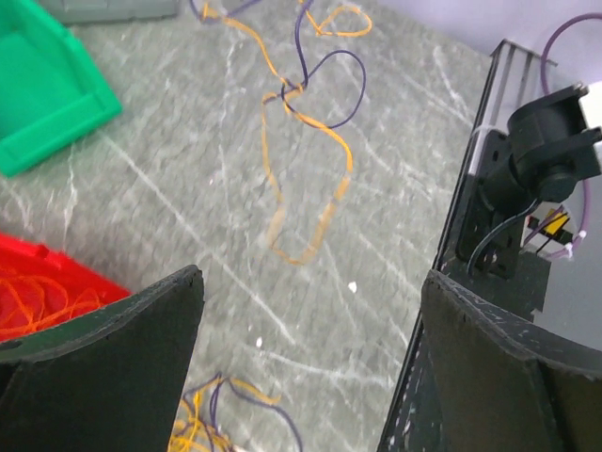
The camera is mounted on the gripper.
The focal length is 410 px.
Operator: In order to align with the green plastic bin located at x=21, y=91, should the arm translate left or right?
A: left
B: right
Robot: A
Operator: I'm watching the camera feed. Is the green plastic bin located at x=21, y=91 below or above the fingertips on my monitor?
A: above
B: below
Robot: A
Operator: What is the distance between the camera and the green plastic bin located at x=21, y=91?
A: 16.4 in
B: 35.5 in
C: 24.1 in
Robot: A
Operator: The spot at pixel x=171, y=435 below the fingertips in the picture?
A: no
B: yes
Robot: B
